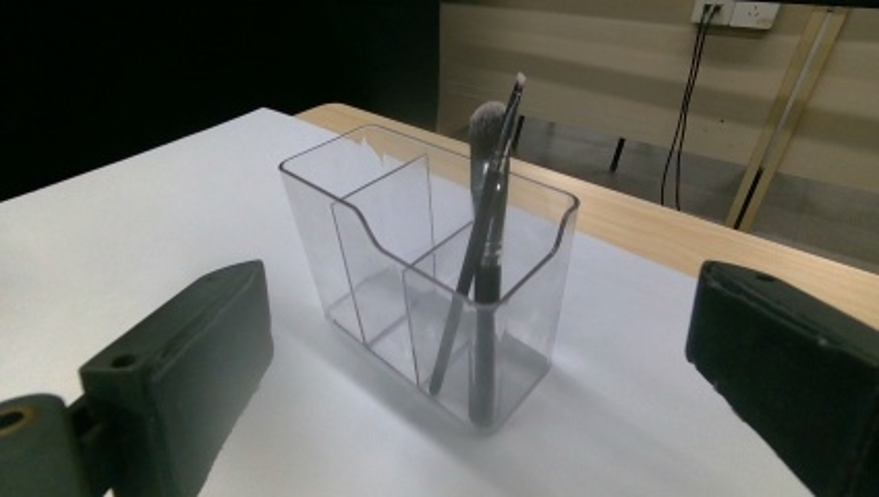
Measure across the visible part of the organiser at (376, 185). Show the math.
Physical span ≈ 11.1 cm
Edges: (381, 359), (455, 154)
Apparent span = √((455 - 381)² + (359 - 154)²) = 218 px
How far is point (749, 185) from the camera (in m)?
1.24
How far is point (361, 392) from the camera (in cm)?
22.7
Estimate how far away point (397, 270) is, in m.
0.18
